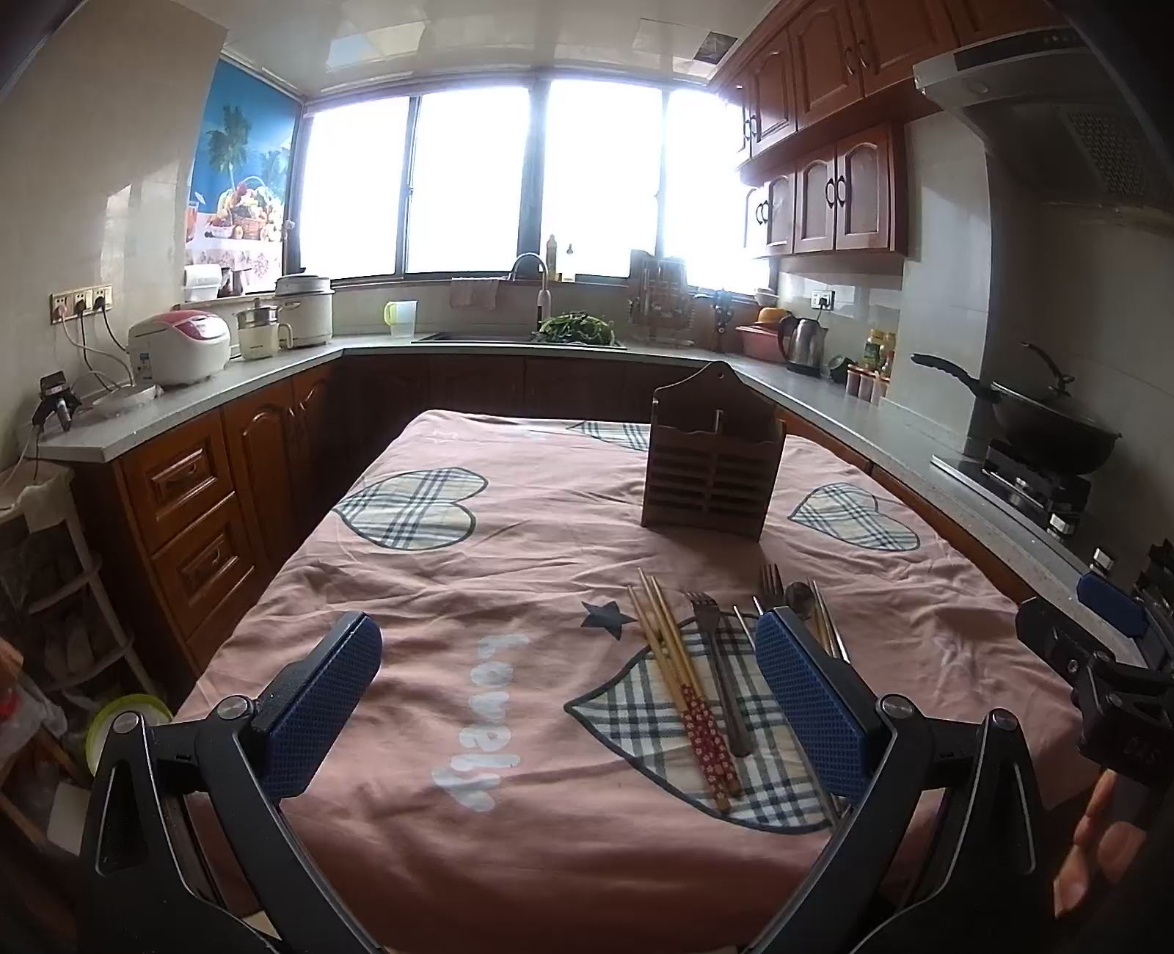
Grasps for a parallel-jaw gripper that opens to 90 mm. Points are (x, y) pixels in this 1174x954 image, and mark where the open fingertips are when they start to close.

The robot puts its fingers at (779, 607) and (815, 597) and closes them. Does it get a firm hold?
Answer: Yes

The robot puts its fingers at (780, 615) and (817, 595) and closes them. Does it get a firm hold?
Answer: Yes

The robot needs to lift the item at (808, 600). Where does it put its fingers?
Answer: [[766, 609], [831, 600]]

